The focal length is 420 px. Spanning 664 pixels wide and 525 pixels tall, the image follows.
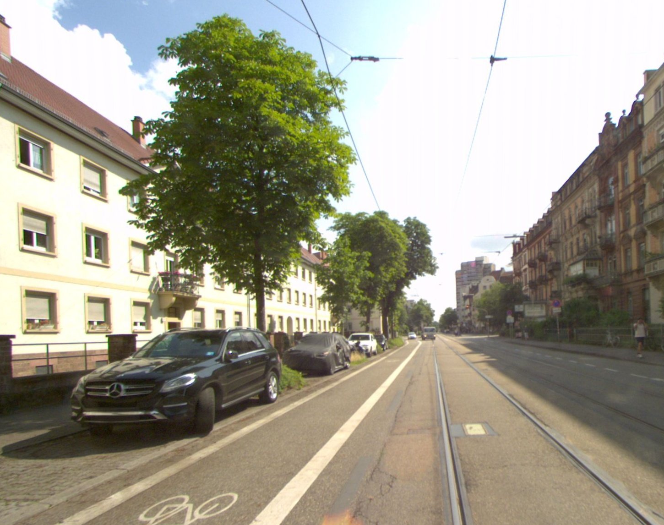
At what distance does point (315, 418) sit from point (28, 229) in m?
15.4

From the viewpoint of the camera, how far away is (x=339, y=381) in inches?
589

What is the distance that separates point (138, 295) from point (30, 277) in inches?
222

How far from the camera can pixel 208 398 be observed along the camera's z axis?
287 inches

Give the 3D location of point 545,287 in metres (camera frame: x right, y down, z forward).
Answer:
(32.22, 3.29, 57.87)

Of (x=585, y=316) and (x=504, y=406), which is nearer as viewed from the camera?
(x=504, y=406)

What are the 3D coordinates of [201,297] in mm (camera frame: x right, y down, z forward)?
(-7454, 2266, 27591)

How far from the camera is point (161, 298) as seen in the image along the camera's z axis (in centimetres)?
2529

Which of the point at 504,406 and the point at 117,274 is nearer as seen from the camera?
the point at 504,406

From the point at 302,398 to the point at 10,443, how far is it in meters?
5.68

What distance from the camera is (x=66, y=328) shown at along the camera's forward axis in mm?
19522

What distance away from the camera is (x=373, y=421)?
24.4ft

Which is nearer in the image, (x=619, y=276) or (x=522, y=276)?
(x=619, y=276)

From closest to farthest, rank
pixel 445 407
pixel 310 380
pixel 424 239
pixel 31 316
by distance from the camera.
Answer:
pixel 445 407, pixel 310 380, pixel 31 316, pixel 424 239

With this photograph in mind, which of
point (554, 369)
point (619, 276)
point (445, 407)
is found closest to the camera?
point (445, 407)

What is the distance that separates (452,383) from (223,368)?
6.73 meters

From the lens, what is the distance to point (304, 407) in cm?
980

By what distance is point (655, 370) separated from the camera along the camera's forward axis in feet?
38.6

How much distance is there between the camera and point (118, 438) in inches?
306

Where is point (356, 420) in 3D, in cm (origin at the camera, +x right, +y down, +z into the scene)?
(50, 301, 773)

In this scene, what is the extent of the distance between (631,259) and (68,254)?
37.4m

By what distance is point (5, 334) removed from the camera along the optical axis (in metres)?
17.2

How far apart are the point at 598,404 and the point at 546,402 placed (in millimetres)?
1029
